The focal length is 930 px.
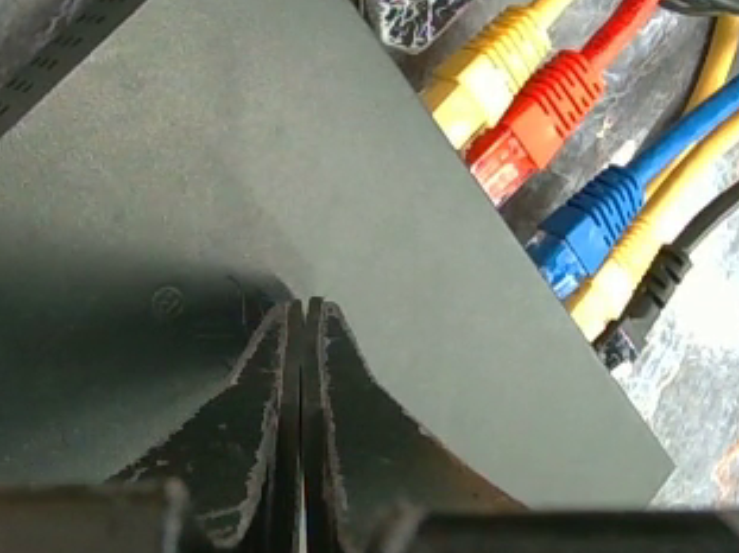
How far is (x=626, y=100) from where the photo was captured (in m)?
0.223

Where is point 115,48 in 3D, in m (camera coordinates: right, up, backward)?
(-0.035, 0.031, -0.123)

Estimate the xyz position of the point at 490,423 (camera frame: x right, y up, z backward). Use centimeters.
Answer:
(2.3, -2.8, -18.5)

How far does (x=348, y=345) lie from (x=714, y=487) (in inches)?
7.66

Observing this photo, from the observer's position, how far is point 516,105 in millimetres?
176

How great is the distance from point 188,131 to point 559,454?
0.110 metres

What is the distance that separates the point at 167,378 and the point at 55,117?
1.72 inches

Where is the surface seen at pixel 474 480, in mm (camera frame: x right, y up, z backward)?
(9, -18, -86)

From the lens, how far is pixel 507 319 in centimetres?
17.9

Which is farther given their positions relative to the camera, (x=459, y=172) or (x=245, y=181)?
(x=459, y=172)

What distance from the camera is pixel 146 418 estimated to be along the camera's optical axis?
0.142m

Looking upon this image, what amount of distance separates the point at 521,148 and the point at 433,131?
0.027 metres

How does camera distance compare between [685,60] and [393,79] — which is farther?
[685,60]

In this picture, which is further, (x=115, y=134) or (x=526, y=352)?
(x=526, y=352)

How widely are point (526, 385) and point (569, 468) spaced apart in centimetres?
2.7

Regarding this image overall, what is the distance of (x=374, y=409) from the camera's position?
0.338ft

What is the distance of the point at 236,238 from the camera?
0.465ft

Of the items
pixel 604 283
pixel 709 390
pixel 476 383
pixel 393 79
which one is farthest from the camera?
pixel 709 390

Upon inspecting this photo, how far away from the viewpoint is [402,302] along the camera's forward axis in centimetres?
16.4

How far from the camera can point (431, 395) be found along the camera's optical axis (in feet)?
0.573

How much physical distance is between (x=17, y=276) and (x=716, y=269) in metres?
0.194

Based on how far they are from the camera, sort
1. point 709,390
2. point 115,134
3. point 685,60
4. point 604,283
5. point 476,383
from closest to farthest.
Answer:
point 115,134
point 476,383
point 604,283
point 685,60
point 709,390

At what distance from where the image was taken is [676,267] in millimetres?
219
